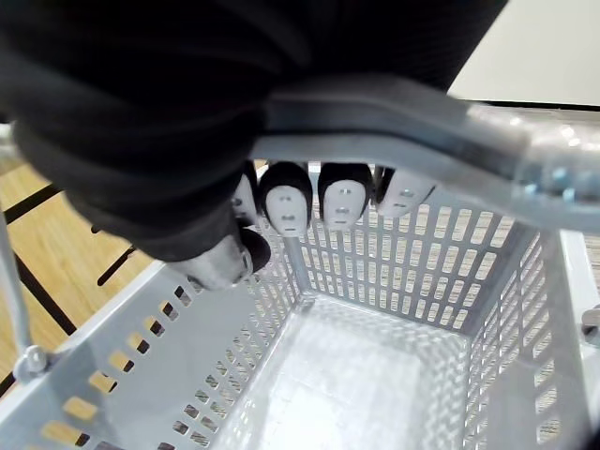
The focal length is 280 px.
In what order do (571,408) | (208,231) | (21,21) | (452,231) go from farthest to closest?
(452,231)
(571,408)
(208,231)
(21,21)

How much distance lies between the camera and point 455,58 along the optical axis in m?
0.057

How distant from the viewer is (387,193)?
90mm

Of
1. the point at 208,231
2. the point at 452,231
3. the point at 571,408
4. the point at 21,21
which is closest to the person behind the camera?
the point at 21,21

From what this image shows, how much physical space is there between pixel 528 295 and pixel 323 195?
0.613 feet

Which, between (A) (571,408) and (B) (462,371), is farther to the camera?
(B) (462,371)

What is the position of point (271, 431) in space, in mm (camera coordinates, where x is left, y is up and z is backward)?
(21, -200, -288)

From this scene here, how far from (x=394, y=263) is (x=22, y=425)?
0.293 metres

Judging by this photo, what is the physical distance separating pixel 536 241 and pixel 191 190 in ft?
0.770

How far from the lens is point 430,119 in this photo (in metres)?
0.054

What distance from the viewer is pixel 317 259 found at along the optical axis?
34.5 centimetres

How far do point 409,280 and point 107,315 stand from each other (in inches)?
10.61

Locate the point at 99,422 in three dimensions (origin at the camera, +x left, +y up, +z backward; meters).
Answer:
(0.112, -0.108, -0.162)

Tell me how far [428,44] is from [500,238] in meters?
0.227

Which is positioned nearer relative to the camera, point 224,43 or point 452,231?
point 224,43

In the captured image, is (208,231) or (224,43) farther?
(208,231)

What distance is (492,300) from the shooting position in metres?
0.259

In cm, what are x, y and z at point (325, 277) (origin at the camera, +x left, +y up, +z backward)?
(-4.3, -5.4, -36.6)

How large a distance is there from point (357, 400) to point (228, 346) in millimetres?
148

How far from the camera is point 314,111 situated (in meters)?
0.058

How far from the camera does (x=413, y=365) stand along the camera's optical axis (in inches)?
12.18

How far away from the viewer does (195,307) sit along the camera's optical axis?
0.228 meters

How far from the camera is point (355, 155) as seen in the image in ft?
0.205
